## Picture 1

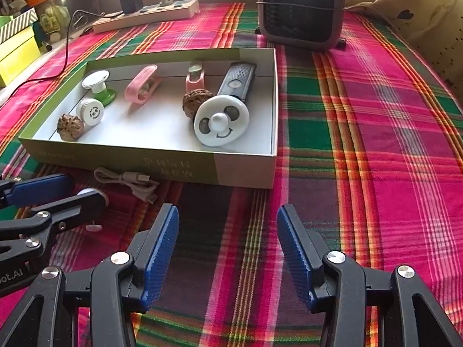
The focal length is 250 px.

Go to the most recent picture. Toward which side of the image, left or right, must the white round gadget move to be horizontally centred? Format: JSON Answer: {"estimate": "right"}
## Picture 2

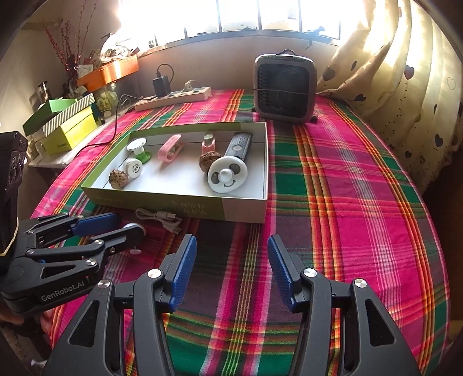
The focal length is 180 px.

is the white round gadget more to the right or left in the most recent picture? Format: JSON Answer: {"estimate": "left"}
